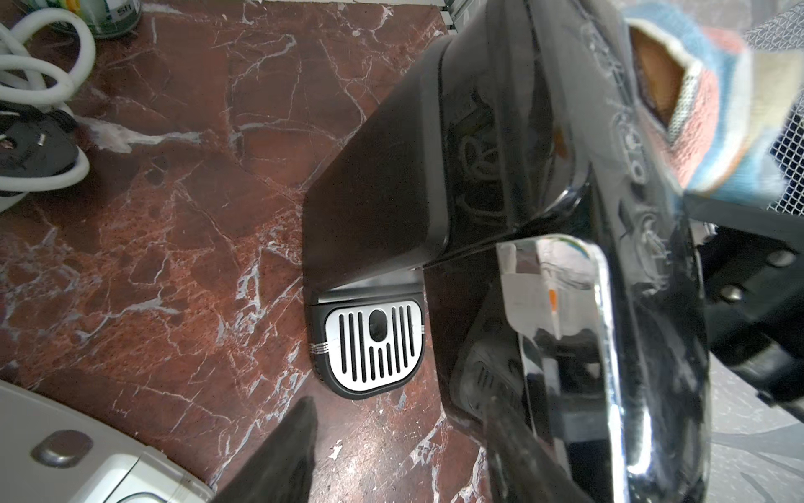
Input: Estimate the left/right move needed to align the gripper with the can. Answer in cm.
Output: 20.9cm left
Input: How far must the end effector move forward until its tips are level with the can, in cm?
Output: 18.9cm
